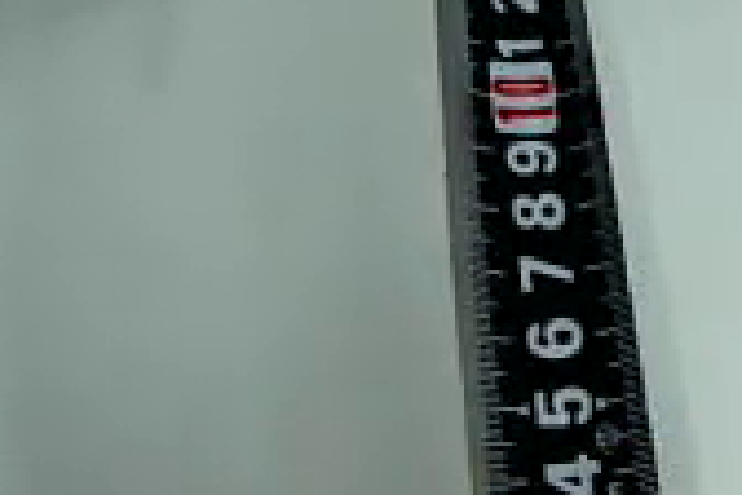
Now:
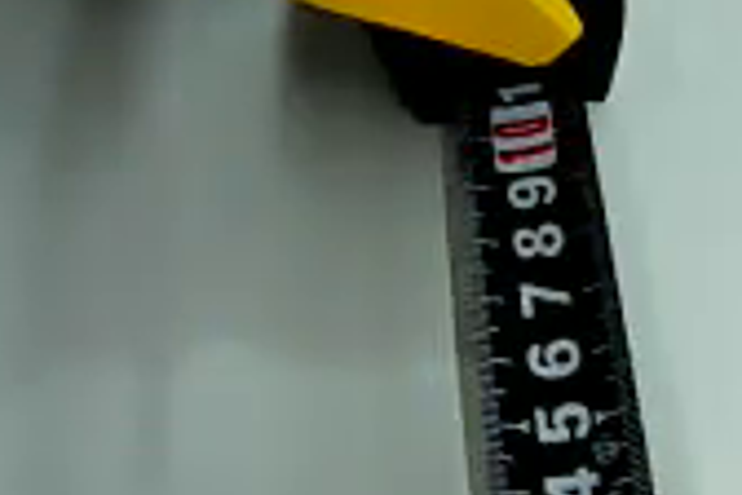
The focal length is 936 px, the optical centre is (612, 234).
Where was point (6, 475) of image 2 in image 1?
[36, 98]
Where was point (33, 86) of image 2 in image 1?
out of view
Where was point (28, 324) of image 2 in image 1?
out of view
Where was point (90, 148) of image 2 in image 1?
out of view
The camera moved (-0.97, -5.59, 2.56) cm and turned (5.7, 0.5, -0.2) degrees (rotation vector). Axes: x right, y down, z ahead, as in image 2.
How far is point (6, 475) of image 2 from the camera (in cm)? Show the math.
Same point in image 1: (36, 98)
Lens distortion: too large to triangulate
Estimated depth: about 14.1 cm
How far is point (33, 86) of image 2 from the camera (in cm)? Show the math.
Same point in image 1: out of view, so can't triangulate
Estimated depth: about 17.7 cm
